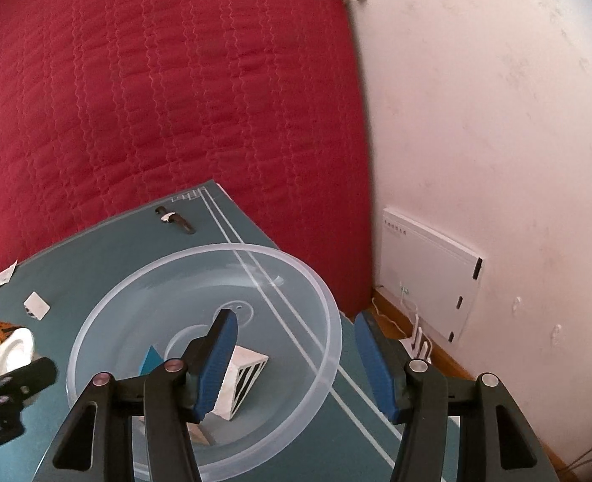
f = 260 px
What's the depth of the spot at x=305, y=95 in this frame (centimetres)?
63.1 cm, roughly.
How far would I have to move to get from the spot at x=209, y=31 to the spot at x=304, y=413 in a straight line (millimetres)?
I get 724 mm.
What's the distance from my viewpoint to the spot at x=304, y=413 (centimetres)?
Depth: 10.7 cm.
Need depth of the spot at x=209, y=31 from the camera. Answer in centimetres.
Depth: 45.7 cm.
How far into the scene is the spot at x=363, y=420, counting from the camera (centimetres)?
The depth is 12.6 cm.
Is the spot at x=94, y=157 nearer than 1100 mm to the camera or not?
yes
